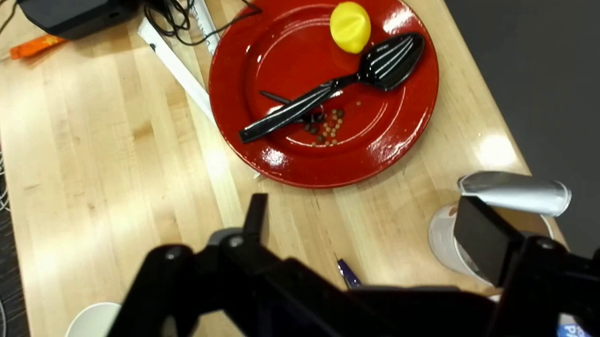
What is the true 3D distance from the lemon at (350, 27) to the red plate at (323, 176) in metres? Leave out the unit.
=> 0.172
the depth at the table at (117, 186) in metres? Leave out the unit.
=> 0.426
In this photo, does the pen at (348, 273) lie less than 0.21 m from the point the shot was taken from? Write 1 for yes and 0 for no.
=> 0
Which of the red plate at (323, 176) and the can at (443, 241) is at the front, depth-wise?
=> can
Where along the depth axis is the black spoon at (327, 89), counting from the camera in metres? Leave out the unit.
=> 0.389
depth from camera for the lemon at (350, 27)
Report lengths in metres. Leave out the unit.
=> 0.392
Checking: how far is pixel (405, 274) from my camera right now in metres? Leave out the unit.
=> 0.370
